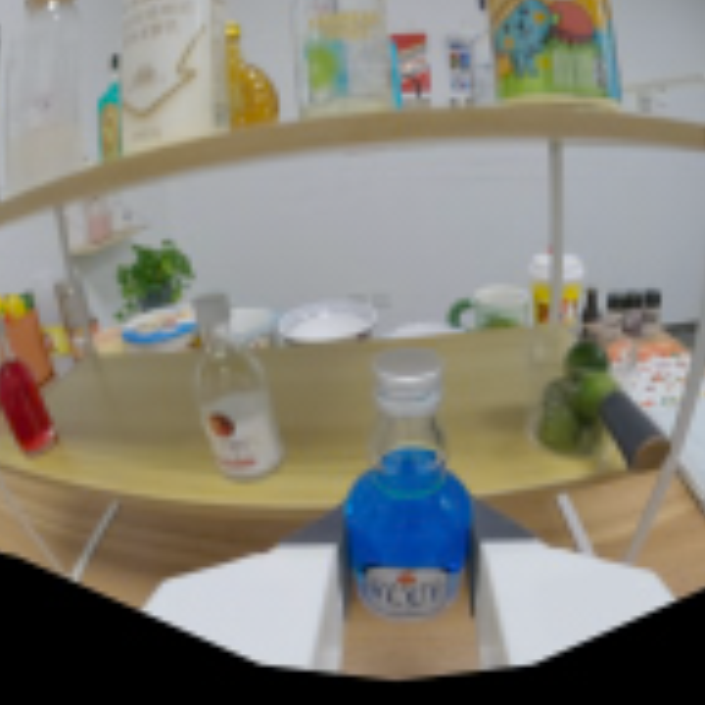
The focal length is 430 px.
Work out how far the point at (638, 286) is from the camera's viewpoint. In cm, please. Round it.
197 centimeters.
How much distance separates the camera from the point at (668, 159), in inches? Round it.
65 inches.
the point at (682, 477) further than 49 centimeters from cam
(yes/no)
No.
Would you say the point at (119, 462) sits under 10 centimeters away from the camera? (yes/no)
No.
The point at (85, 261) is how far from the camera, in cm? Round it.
132 centimeters.
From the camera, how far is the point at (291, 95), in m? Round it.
1.70 meters.
